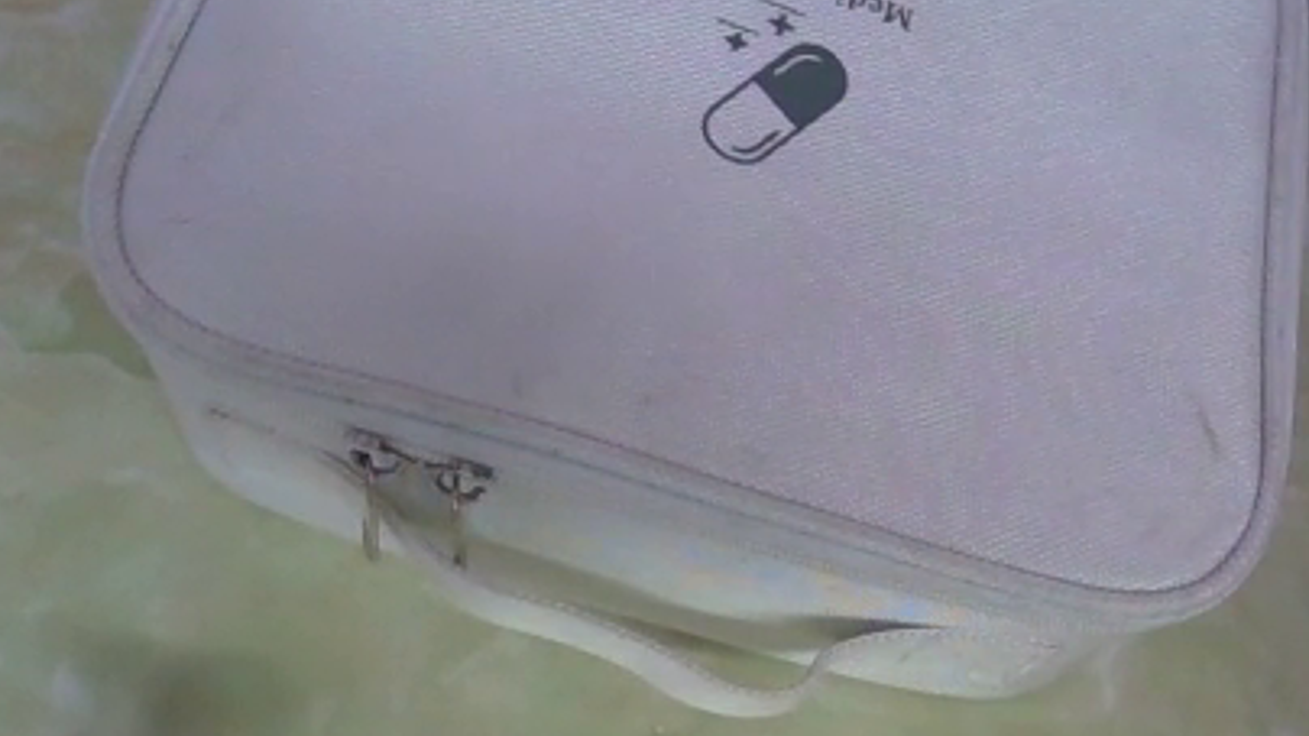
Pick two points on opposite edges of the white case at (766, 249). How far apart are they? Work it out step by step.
Real size ≈ 26.0 cm
Edges: (92, 249), (1297, 249)
Size in pixels = 1297 - 92 = 1205 px
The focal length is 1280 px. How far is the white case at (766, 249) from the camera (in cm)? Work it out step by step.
Depth = focal length × real size / size in pixels = 1280 × 26.0 / 1205 = 27.6 cm
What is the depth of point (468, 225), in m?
0.253
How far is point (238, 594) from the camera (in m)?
0.311
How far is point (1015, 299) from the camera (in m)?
0.278
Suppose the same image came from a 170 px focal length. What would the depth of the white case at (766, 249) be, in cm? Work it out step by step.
Depth = focal length × real size / size in pixels = 170 × 26.0 / 1205 = 3.7 cm
